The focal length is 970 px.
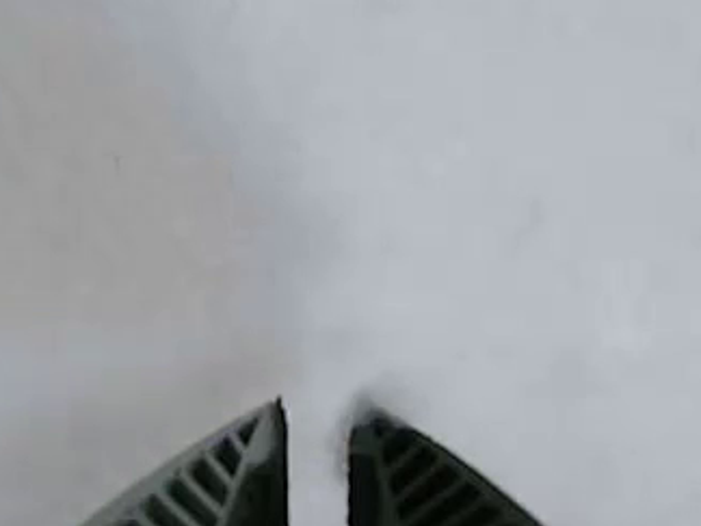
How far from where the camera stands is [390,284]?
0.470 feet

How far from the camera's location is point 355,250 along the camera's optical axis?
14.3 centimetres

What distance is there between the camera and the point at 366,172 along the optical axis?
0.464 ft

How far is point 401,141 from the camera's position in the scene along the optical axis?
0.141 m

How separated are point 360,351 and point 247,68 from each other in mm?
44

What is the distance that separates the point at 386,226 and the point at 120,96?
4.2 cm

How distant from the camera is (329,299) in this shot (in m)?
0.143

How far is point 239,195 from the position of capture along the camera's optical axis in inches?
5.56

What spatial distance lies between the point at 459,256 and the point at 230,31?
1.82 inches

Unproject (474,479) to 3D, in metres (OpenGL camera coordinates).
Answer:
(0.014, -0.025, -0.112)

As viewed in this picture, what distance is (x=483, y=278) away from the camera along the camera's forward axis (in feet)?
0.471

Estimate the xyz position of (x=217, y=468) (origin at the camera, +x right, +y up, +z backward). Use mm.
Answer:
(-15, -24, -114)

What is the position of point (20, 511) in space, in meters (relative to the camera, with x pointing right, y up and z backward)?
(-0.049, -0.037, -0.145)

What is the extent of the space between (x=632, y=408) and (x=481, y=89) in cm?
5.2

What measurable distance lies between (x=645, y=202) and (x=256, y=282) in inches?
2.29

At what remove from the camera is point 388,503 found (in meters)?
0.112

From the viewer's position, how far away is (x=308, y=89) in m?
0.140

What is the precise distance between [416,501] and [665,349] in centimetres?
5.3
